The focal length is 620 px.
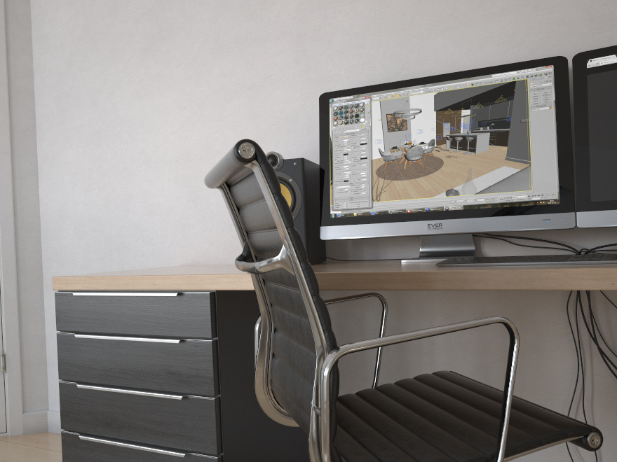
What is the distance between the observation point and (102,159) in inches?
105

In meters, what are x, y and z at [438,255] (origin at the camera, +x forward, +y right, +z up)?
(1.89, 0.39, -0.07)

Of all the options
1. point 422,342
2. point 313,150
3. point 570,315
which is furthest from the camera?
point 313,150

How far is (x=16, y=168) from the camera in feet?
9.32

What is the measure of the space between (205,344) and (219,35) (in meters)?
1.25

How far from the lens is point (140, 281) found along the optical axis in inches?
68.7

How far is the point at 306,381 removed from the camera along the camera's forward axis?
1.15 meters

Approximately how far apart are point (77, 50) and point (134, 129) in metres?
0.51

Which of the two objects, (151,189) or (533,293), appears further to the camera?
(151,189)

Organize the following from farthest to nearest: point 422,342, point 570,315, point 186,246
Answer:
point 186,246, point 422,342, point 570,315

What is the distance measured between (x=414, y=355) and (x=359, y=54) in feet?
3.26

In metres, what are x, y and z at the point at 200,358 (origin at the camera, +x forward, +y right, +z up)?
(1.64, -0.29, -0.34)

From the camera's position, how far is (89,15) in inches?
106

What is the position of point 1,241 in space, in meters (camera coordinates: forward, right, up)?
(2.80, -1.40, -0.05)

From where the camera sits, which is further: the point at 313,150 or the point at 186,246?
the point at 186,246

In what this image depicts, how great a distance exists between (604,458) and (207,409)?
1.09m

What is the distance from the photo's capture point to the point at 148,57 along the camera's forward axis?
8.26 ft

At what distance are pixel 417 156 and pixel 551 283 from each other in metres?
0.69

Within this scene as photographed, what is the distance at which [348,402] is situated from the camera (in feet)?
4.76

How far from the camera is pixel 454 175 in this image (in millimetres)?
1750

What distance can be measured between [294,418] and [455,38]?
1.26m

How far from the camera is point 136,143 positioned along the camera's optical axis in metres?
2.56

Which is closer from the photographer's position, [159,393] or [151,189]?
[159,393]
